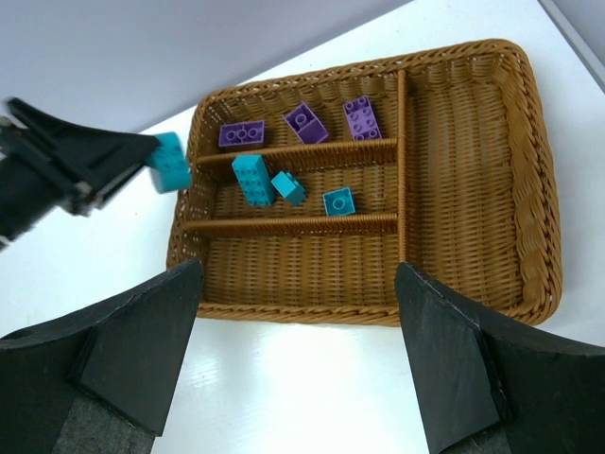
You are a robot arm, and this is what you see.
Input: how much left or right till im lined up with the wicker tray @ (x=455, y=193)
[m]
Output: Right 0.161 meters
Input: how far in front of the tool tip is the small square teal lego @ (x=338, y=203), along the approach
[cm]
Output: Approx. 21.0 centimeters
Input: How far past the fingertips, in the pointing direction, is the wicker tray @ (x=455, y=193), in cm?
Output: Approx. 20.3 centimeters
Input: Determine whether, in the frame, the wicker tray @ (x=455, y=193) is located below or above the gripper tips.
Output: Above
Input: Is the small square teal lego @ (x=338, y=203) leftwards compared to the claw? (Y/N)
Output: N
